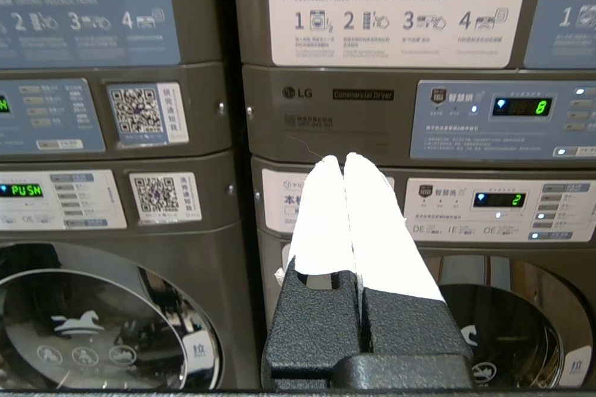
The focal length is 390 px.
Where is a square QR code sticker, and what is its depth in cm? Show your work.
Pixel: (167, 199)
Opposite edges: (135, 199), (197, 194)
Size in the image = √((197 - 135)² + (199 - 194)²) = 62 px
Actual size ≈ 9.8 cm
Depth = focal length · actual size / size in the image = 390 · 9.8 / 62 = 61.6 cm
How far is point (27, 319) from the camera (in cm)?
73.9
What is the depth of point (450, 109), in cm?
48.4
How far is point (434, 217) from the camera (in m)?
0.562
